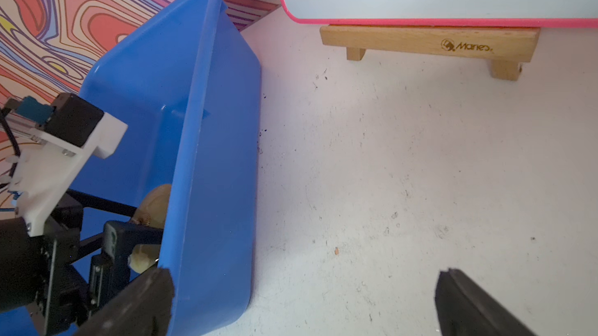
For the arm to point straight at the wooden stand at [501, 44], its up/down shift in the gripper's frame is 48 millimeters up.
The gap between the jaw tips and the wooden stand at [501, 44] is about 212 millimeters.
